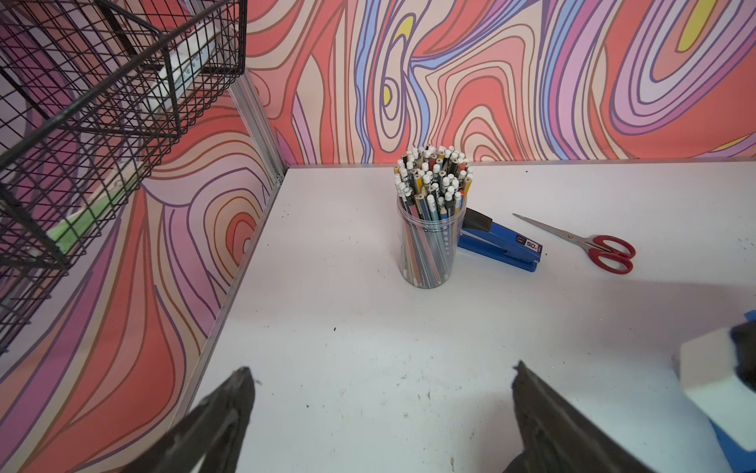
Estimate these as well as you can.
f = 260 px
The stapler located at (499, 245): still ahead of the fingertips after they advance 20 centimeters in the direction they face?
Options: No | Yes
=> Yes
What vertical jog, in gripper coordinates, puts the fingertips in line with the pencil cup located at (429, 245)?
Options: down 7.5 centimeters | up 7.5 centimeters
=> down 7.5 centimeters
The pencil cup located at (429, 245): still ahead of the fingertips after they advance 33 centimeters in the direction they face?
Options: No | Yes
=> No
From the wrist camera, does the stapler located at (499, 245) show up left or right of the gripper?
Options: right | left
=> right
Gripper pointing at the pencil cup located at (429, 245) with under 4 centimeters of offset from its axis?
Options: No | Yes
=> No
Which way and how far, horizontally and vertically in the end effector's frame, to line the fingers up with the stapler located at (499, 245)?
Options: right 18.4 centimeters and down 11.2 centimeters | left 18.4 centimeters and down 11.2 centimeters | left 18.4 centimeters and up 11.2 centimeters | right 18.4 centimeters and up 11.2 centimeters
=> right 18.4 centimeters and down 11.2 centimeters
